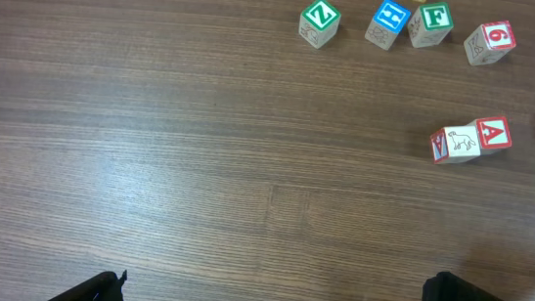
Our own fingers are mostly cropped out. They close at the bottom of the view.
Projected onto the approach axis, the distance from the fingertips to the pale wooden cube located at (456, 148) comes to 7.9 inches.
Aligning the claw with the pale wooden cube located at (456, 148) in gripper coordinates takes 6.3 inches to the right and 1.2 inches down.
